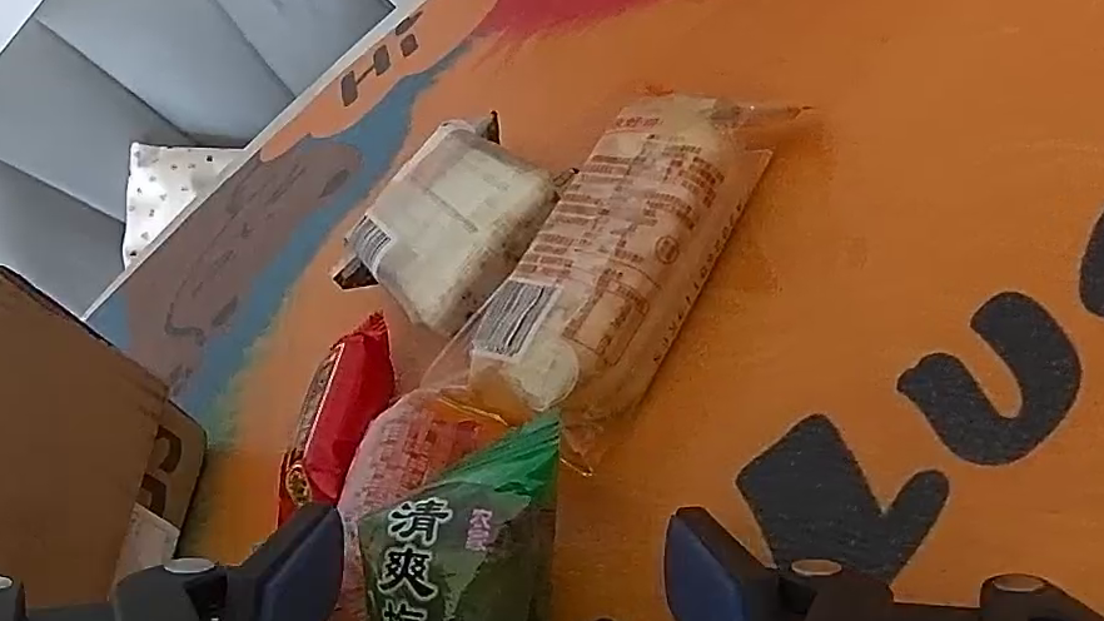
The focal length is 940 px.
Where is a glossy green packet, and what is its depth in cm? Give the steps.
Pixel: (458, 561)
Edges: (365, 578), (550, 567)
Size in the image = √((550 - 365)² + (578 - 567)²) = 185 px
Real size ≈ 3.3 cm
Depth = focal length · real size / size in the image = 940 · 3.3 / 185 = 16.8 cm
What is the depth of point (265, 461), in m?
0.289
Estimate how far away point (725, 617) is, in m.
0.097
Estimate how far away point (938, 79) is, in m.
0.192
